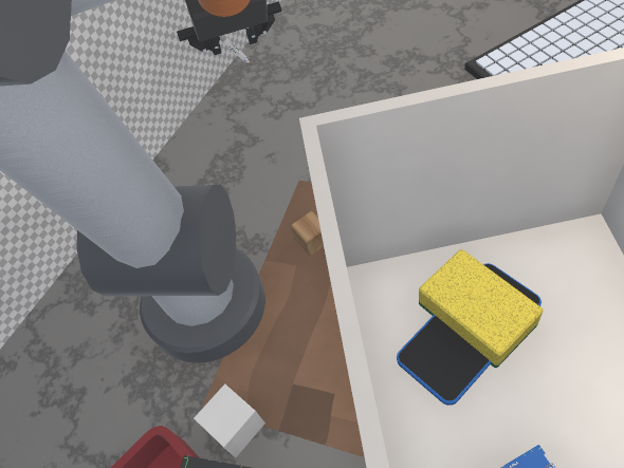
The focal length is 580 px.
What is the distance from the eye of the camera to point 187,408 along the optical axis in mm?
563

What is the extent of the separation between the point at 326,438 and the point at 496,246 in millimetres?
263

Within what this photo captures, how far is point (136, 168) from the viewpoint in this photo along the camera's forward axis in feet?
1.271

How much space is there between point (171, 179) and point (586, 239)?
48.8cm

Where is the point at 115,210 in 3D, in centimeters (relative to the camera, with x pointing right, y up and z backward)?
(-13.1, 1.6, -38.8)

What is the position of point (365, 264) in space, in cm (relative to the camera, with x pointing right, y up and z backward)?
(5.7, -3.3, -61.7)

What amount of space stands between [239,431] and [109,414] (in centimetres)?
15.2

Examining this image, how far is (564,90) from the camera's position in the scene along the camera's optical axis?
448 millimetres

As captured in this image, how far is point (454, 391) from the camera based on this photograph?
520mm

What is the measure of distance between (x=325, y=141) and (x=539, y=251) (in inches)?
11.02

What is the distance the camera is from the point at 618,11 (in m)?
0.753

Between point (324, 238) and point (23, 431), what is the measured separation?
401 mm

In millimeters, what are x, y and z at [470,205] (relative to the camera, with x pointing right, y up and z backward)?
(154, 28, -558)

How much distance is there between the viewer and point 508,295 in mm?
536

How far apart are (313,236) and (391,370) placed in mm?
162

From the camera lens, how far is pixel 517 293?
535 mm

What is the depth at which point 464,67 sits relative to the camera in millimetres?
755

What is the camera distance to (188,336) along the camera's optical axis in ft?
1.857
